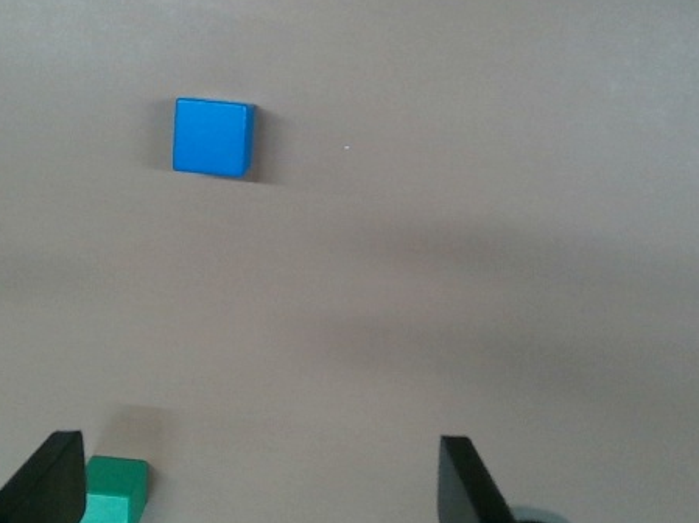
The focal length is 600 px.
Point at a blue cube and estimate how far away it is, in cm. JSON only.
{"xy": [212, 142], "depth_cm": 41.2}
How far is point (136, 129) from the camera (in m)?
0.458
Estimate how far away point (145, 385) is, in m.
0.507
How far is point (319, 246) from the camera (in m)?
0.477
